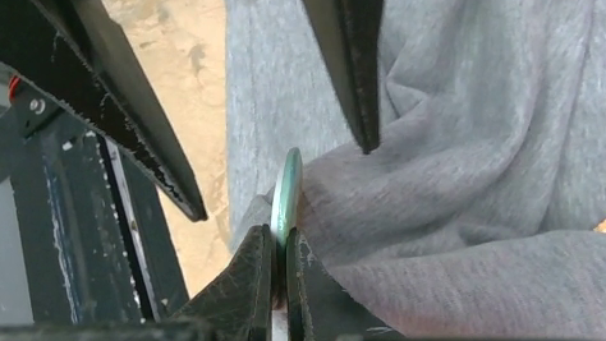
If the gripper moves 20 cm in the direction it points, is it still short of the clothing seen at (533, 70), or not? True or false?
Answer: False.
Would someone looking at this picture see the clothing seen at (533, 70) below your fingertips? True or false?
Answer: False.
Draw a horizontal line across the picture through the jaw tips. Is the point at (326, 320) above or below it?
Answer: Below.
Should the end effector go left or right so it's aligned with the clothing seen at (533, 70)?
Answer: Right.
